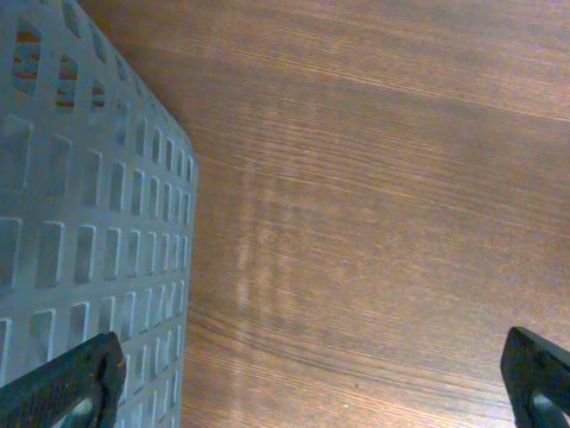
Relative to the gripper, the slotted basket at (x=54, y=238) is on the left.
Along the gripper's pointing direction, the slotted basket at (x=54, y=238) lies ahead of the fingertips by 2.6 in.
